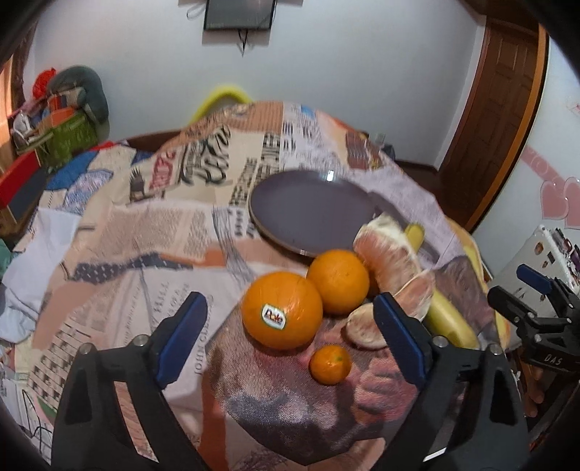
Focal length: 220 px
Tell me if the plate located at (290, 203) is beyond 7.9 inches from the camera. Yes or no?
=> Yes.
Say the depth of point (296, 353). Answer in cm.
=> 17.0
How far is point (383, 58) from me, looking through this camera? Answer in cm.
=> 114.8
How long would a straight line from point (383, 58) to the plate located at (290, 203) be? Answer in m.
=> 1.645
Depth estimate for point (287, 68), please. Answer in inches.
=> 45.3
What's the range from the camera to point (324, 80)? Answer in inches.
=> 49.4
